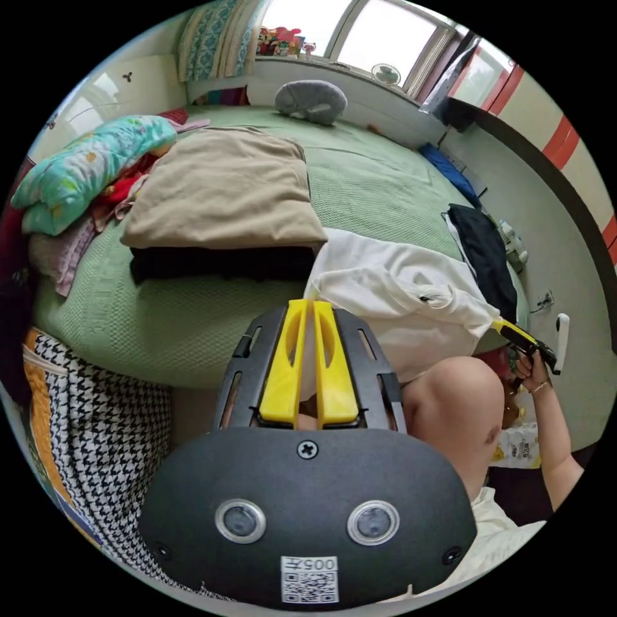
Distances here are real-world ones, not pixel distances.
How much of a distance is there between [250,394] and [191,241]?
200 mm

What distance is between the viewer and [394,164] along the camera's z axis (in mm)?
697

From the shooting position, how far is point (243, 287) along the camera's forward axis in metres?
0.28

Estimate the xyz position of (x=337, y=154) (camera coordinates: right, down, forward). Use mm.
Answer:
(101, -600, 530)

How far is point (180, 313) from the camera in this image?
0.23 metres

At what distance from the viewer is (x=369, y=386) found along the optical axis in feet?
0.24

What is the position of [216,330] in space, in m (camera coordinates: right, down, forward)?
(-0.140, 0.026, 0.246)

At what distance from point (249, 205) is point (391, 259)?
285 millimetres

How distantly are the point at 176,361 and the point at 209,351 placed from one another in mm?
61

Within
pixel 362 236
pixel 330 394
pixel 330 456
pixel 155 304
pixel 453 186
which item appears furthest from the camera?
pixel 453 186

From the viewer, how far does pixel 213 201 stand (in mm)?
198

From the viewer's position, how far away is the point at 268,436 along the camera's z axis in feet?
0.16

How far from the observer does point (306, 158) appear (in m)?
0.45

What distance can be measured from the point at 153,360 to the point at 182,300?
0.363 feet

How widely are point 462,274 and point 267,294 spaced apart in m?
0.51

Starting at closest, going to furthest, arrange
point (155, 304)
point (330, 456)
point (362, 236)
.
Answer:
point (330, 456)
point (155, 304)
point (362, 236)

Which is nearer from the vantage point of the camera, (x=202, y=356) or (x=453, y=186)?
(x=202, y=356)

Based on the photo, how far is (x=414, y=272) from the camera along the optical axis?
1.149 ft

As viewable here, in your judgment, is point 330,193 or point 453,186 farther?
point 453,186

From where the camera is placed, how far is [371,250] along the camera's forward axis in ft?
1.13

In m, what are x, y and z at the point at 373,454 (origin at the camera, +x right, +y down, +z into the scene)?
(0.020, 0.045, 0.045)

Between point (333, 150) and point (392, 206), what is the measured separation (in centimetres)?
36.1

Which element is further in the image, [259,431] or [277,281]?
[277,281]
